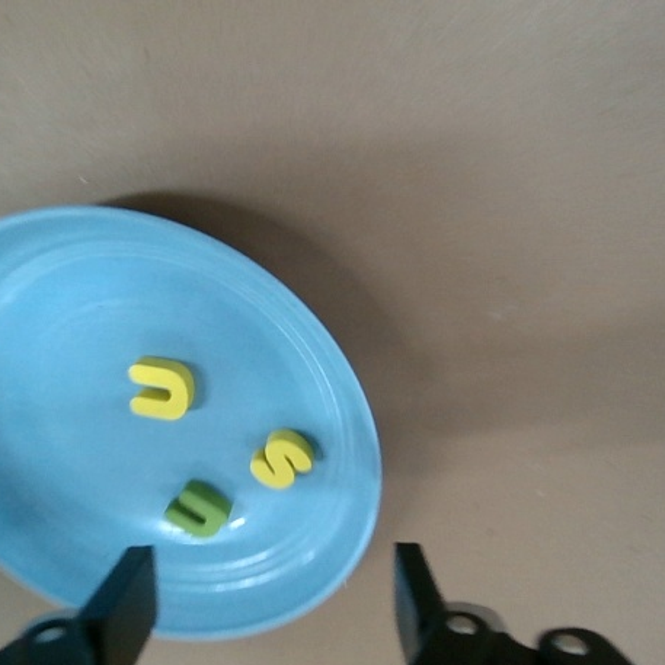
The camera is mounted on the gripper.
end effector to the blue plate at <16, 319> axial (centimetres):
6.3
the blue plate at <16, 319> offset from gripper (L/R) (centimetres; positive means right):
-10.6
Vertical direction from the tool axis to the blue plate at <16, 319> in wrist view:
up
